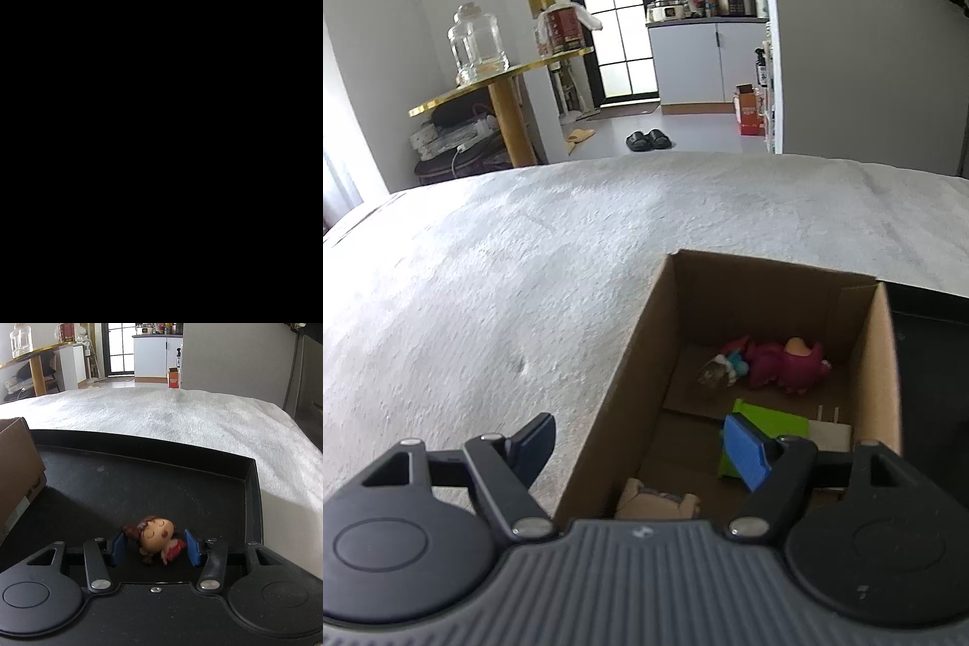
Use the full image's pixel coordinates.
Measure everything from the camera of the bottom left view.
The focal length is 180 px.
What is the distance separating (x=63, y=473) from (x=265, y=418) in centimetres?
47.4

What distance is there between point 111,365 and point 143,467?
355.6 centimetres

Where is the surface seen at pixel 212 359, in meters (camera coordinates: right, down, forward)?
(0.416, -1.004, 1.196)

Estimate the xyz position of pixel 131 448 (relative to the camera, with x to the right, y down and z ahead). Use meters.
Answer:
(-0.042, -0.050, 0.250)

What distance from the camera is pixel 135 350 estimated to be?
2.234 metres

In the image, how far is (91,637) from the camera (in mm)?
32

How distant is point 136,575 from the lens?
0.143 m

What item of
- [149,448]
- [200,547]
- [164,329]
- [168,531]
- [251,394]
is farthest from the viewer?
[164,329]

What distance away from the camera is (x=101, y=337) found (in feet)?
7.927

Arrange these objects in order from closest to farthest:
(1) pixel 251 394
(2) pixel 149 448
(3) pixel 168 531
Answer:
(3) pixel 168 531 → (2) pixel 149 448 → (1) pixel 251 394

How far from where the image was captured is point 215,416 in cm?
40.5

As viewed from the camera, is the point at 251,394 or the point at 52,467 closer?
the point at 52,467

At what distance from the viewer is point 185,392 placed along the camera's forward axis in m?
0.547

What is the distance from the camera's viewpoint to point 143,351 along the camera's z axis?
7.284ft

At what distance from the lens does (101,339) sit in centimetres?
244.0

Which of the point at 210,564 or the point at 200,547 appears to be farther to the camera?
the point at 200,547

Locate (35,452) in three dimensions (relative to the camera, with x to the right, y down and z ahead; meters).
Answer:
(-0.146, -0.038, 0.175)

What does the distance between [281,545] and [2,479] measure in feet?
0.980

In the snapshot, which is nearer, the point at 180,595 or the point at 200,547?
the point at 180,595

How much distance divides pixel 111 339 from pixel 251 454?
11.640 ft

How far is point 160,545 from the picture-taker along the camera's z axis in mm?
124

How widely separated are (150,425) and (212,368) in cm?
128.6

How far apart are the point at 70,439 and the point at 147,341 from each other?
107.06 inches
